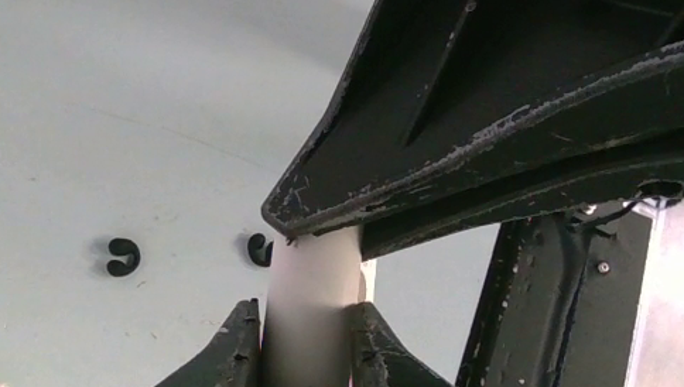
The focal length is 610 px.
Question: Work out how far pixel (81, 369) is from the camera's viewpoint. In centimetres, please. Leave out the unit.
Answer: 38.7

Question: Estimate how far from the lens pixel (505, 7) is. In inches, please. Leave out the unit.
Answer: 5.2

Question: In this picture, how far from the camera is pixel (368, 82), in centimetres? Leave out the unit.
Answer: 14.5

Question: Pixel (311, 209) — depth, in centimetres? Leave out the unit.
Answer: 13.6

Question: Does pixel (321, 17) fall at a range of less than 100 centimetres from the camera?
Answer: yes

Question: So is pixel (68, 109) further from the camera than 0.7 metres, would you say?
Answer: no

